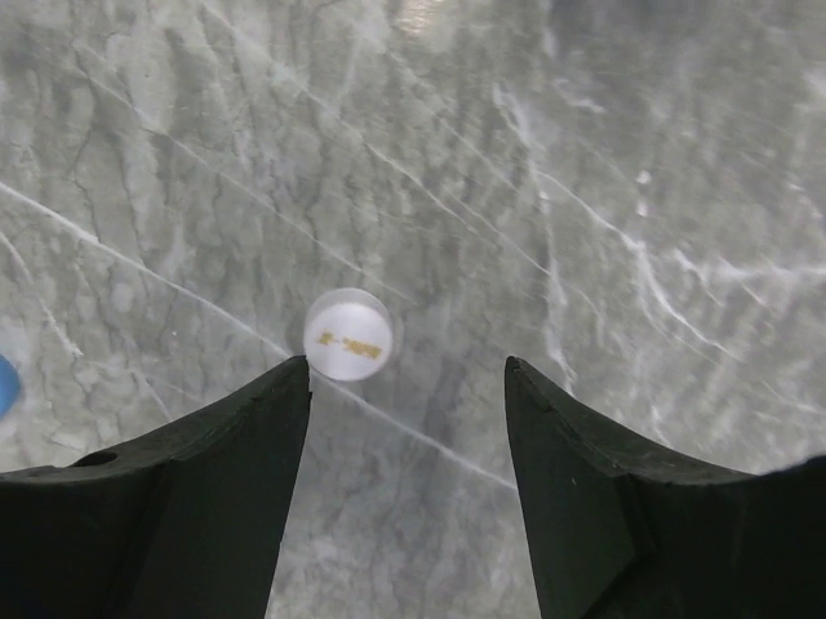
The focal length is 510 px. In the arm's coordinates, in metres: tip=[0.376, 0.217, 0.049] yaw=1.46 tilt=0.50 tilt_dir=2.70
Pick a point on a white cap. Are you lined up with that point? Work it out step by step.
White cap: pixel (349, 325)
Where the gripper would land: (395, 336)
Gap right in the image ≈ -0.015 m
Gap up in the image ≈ 0.006 m
Image right, in the arm's axes = (cos(yaw), sin(yaw)) = (cos(1.46), sin(1.46)) = (0.111, 0.994)
Image up, in the arm's axes = (-sin(yaw), cos(yaw)) = (-0.994, 0.111)
Move = gap right * image right + gap up * image up = -0.015 * (0.111, 0.994) + 0.006 * (-0.994, 0.111) = (-0.008, -0.014) m
Goal = tip + move = (0.376, 0.217) + (-0.008, -0.014) = (0.368, 0.203) m
Length of the move = sqrt((-0.008)^2 + (-0.014)^2) = 0.016 m
Lined up (within 0.02 m)? 0.016 < 0.02, so yes
